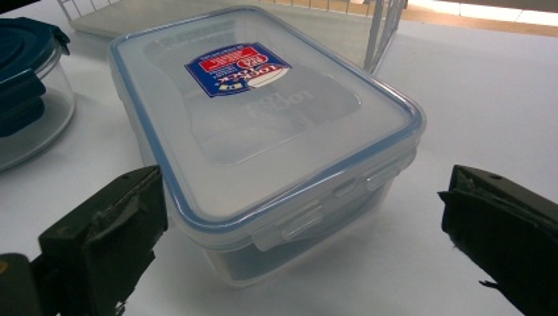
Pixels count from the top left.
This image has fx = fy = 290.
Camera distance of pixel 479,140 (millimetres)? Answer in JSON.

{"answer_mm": 219}

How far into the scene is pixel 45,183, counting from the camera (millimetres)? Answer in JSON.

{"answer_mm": 205}

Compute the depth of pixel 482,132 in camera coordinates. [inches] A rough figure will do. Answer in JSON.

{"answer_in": 9}

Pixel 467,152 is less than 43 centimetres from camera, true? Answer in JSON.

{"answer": true}

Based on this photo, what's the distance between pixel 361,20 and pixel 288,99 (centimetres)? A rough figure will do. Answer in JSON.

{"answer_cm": 25}

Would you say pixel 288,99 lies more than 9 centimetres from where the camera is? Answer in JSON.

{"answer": true}

